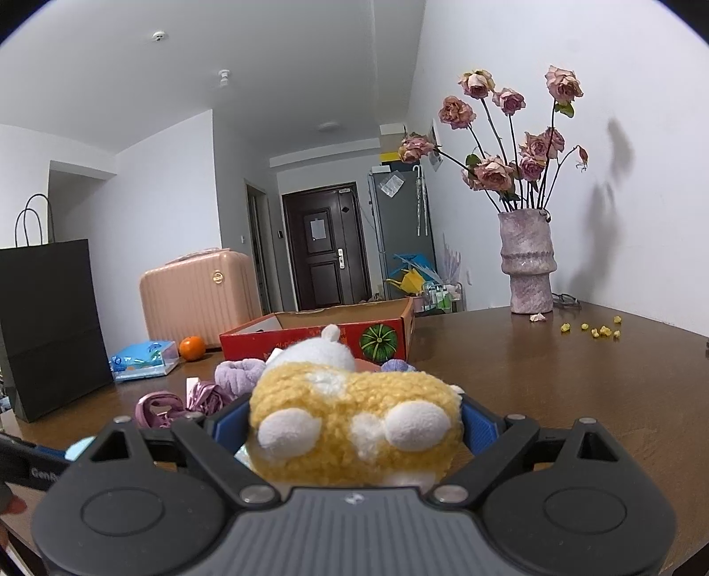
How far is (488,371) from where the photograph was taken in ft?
1.352

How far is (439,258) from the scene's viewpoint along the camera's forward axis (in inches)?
117.52

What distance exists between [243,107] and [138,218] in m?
1.615

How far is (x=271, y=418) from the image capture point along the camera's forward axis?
4.18 inches

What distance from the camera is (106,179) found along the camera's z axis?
2770 mm

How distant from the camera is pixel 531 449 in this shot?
0.260 ft

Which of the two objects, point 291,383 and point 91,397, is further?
point 91,397

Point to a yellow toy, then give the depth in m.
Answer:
(354,420), 0.110 m

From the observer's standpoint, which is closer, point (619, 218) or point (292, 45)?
point (619, 218)

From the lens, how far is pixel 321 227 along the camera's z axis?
4.955 meters

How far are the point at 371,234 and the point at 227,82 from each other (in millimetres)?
3210

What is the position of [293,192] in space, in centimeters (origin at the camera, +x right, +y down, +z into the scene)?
(-97.7, -199.6, 482.4)

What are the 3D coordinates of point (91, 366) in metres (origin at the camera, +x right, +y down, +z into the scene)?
(-0.563, 0.098, 0.533)

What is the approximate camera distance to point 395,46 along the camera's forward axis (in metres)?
1.918

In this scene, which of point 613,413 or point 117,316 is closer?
point 613,413

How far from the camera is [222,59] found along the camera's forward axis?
6.050 ft

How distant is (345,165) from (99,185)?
355.0cm

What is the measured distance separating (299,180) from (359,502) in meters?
5.303
